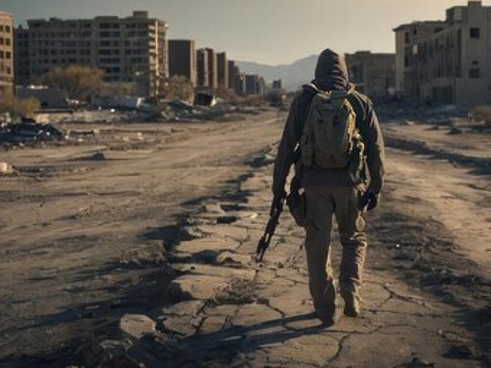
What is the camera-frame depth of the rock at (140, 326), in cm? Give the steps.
Edge pixels: (117, 326), (156, 327)
True size across the view ~ 28.5 cm
Size in the image = sqrt((156 - 117)**2 + (327 - 326)**2) = 39 px
Focal length ~ 890 px
Depth = focal length * true size / size in the image = 890 * 28.5 / 39 = 650.4 cm
